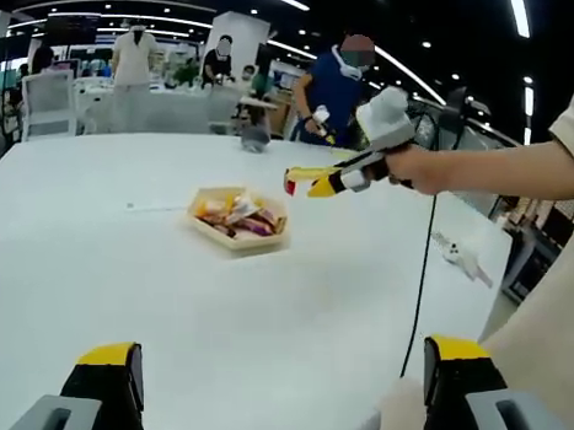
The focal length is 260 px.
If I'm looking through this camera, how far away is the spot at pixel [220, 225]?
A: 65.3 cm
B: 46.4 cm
B
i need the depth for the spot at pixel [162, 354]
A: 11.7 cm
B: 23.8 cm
B
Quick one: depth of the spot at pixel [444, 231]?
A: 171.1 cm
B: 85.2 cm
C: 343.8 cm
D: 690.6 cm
B
